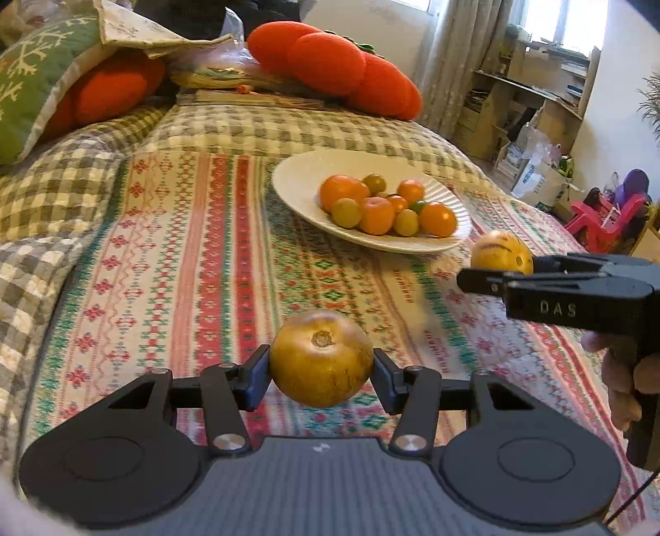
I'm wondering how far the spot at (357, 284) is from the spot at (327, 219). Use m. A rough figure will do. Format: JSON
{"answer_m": 0.07}

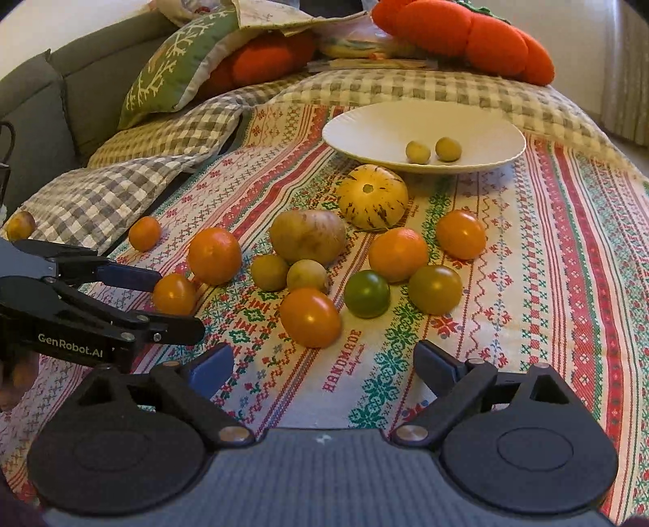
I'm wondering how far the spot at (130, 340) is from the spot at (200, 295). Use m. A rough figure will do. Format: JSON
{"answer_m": 0.10}

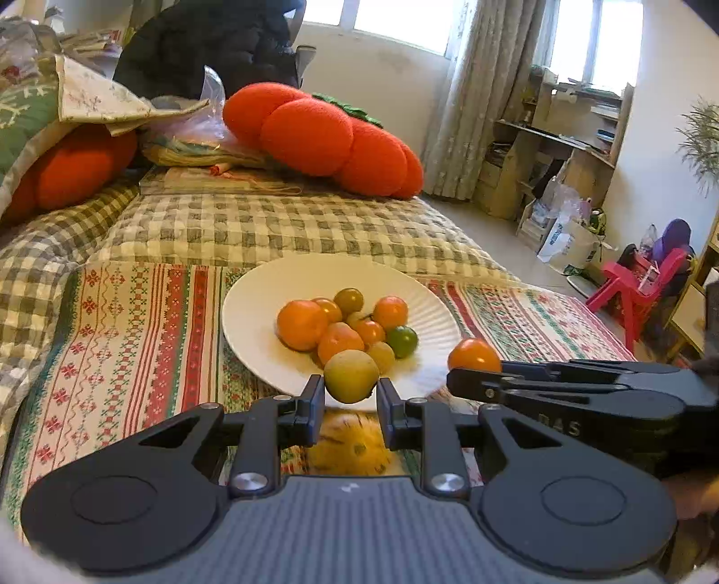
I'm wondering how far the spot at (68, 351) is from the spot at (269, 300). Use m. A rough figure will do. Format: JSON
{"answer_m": 0.21}

